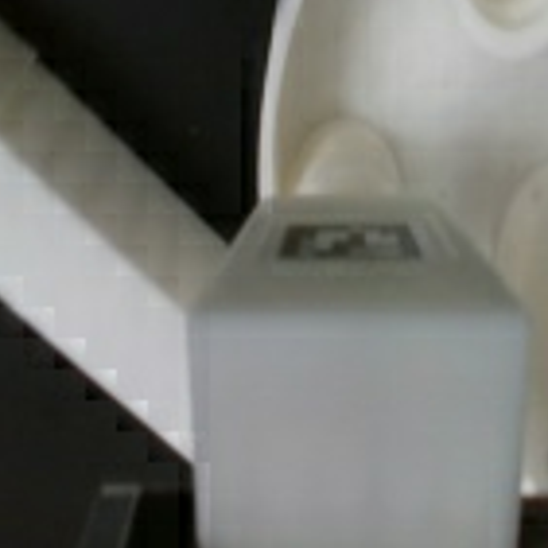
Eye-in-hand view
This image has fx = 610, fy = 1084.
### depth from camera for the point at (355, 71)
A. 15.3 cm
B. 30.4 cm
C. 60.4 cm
A.

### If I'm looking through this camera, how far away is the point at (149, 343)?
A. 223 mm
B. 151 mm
B.

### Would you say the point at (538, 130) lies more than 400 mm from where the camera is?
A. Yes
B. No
B.

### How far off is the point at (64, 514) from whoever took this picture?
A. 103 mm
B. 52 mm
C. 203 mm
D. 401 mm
C.

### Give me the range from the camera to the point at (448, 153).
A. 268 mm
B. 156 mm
B.

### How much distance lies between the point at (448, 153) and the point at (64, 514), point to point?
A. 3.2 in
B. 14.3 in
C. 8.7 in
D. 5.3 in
D.

